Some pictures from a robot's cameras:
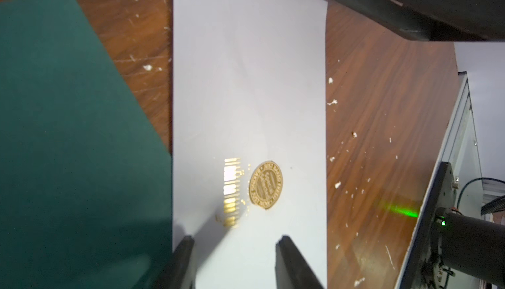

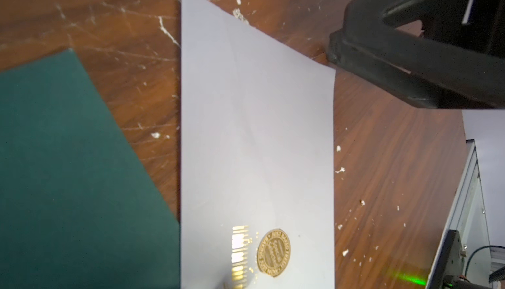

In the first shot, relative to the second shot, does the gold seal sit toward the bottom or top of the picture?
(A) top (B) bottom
A
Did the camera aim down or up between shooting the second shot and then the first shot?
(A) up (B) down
B
